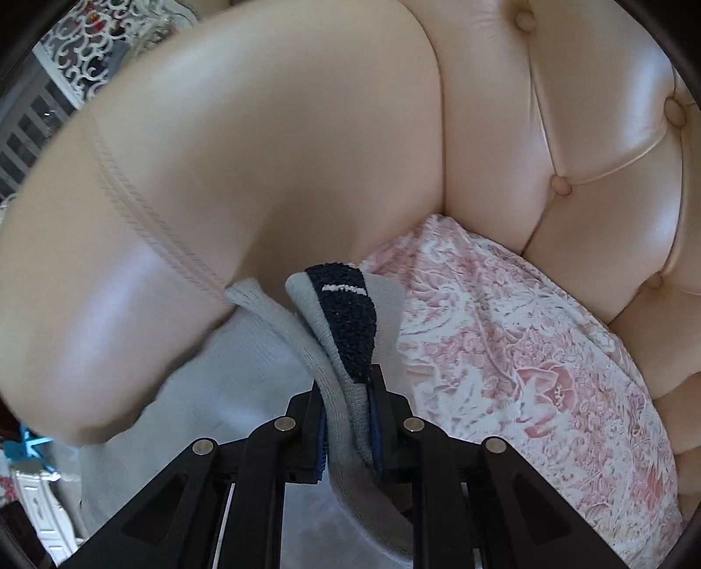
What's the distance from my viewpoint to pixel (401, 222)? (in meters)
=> It's 0.250 meters away.
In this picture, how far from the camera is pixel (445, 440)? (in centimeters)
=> The depth is 6.7 centimeters.
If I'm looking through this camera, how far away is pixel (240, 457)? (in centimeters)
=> Somewhere near 6.4 centimeters.
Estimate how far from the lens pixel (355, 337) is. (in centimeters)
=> Pixel (355, 337) sits about 11.2 centimeters away.
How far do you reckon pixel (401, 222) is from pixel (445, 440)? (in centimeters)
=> roughly 22.0 centimeters
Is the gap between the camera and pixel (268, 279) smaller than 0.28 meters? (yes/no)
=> yes
